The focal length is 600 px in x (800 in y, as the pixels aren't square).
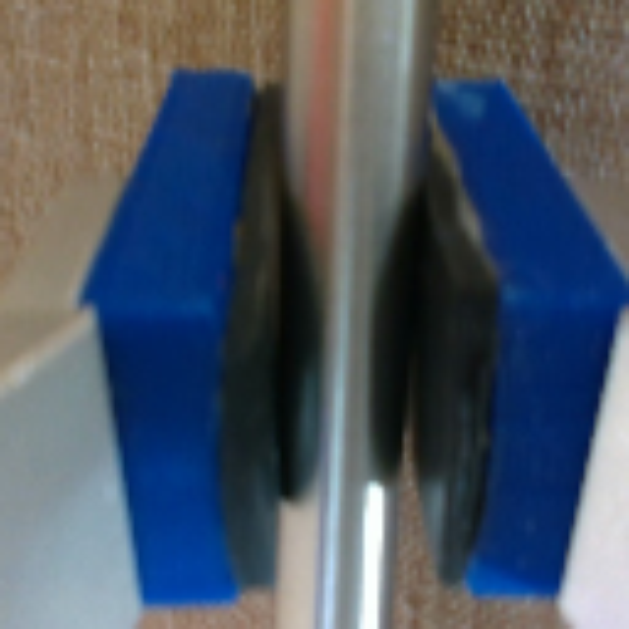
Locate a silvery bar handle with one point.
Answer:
(366, 223)

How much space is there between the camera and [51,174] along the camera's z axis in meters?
0.217

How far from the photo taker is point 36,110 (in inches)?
8.42

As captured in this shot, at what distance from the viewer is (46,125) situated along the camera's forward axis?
0.214 m
